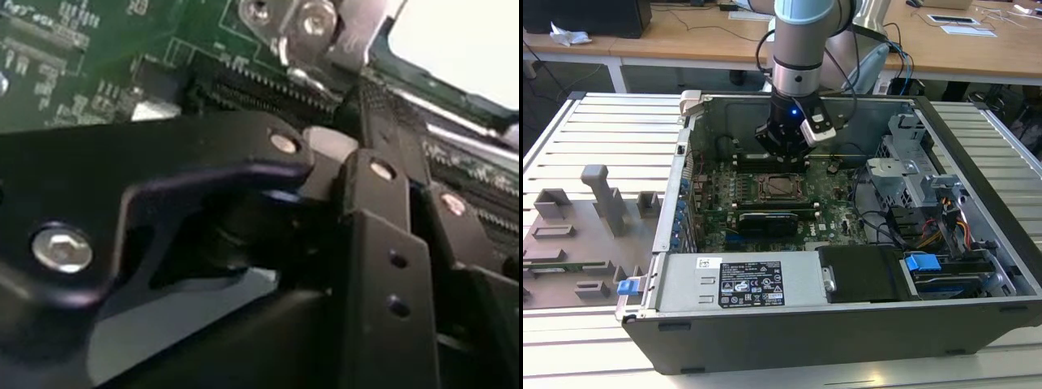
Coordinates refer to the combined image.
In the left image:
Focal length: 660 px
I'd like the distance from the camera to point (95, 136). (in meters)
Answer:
0.091m, roughly.
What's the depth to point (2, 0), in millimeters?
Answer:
It's roughly 156mm from the lens.
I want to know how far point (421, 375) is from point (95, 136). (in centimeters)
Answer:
approx 5.2cm
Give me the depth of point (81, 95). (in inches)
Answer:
That's 6.6in.
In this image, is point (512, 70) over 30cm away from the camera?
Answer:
No
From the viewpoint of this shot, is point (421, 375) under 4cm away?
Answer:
No
